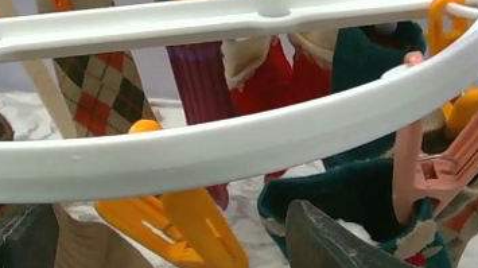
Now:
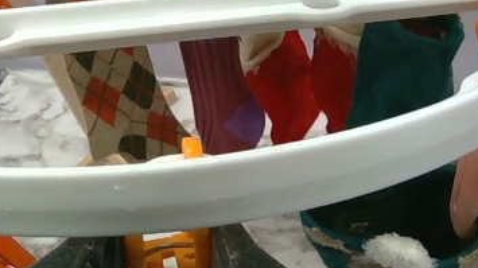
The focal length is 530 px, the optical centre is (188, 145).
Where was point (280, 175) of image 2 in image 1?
[219, 152]
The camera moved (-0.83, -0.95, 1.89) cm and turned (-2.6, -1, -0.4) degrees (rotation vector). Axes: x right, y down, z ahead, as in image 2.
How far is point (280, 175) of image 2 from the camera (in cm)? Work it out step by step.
In image 1: (219, 152)
Lens distortion: small
Corrected for the turn = (219, 152) rotated by (2.6, 1, 0.4) degrees = (228, 128)
Parallax in x = 228 - 280 = -52 px
Pixels from centre = 228 - 188 = 40 px
Depth = (focal length × move right - pixels from centre × move ahead) / parallax = (530 × (-0.83) - 40 × 1.89) / (-52) = (-439.9 - 75.6) / (-52) = -515.5 / (-52) = 9.9 cm
